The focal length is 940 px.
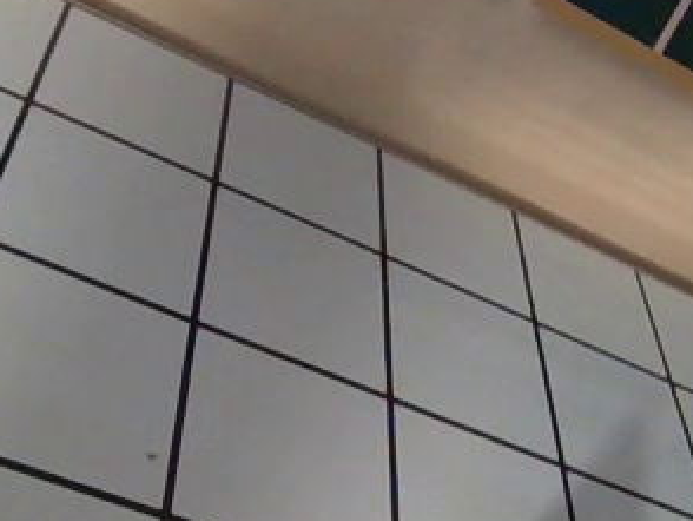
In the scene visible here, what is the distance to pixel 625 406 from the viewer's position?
0.534 metres

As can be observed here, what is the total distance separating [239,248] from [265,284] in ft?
0.074

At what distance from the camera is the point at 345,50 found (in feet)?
1.909

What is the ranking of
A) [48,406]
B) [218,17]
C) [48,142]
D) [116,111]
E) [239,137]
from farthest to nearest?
1. [218,17]
2. [239,137]
3. [116,111]
4. [48,142]
5. [48,406]

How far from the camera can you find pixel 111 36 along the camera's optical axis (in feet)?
1.689

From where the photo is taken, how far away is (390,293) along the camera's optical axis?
0.489 m

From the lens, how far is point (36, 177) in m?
0.408

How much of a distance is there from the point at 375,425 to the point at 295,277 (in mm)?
86

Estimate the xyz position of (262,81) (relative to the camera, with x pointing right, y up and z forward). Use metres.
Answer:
(-0.053, 0.110, 0.593)

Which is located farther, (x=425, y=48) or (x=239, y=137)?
(x=425, y=48)

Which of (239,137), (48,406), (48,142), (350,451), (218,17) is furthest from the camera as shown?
(218,17)

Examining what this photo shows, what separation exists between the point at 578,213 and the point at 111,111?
33.6 cm

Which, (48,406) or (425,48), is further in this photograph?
(425,48)

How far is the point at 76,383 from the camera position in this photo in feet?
1.129

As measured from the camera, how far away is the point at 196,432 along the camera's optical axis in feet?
1.179

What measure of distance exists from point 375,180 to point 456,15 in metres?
0.108

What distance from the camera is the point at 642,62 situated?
59.9 cm

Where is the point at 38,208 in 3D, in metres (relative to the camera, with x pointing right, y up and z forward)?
(-0.133, 0.023, 0.397)

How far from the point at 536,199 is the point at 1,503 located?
17.69 inches

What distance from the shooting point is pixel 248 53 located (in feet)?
1.894

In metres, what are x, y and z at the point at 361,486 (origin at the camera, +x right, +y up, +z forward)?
(0.006, -0.094, 0.387)

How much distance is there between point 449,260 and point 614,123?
0.529 feet

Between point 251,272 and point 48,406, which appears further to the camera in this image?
point 251,272
